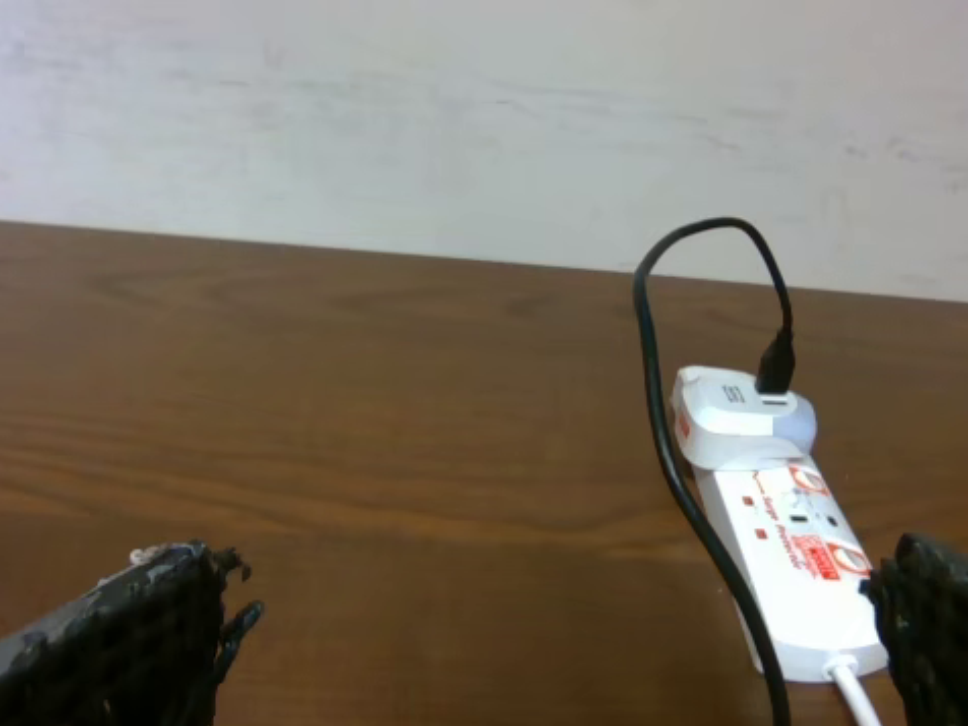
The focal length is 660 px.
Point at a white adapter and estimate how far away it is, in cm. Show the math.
Pixel: (745, 430)
Edges: (725, 371), (835, 666)
Apparent span = √((835 − 725)² + (666 − 371)²) = 315 px
True span ≈ 15.4 cm
Depth = focal length × true span / apparent span = 660 × 15.4 / 315 = 32.3 cm
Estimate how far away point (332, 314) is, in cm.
51.0
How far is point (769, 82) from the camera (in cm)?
54.3
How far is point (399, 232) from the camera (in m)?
0.61
